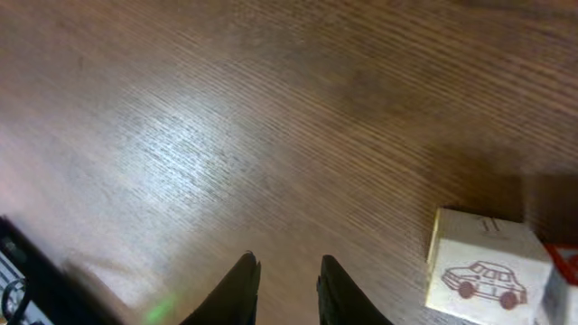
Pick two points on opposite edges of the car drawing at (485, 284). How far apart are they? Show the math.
True span ≈ 1.3 cm
Edge pixels: (482, 297), (491, 262)
Apparent span = √((491 - 482)² + (297 - 262)²) = 36 px
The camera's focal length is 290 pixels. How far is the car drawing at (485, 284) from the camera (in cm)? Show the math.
Depth = focal length × true span / apparent span = 290 × 1.3 / 36 = 10.5 cm
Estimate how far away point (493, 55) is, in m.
0.105
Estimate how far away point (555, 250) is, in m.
0.106
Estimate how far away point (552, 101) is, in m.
0.101
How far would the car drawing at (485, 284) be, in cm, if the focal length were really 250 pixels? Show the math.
Depth = focal length × true span / apparent span = 250 × 1.3 / 36 = 9.0 cm
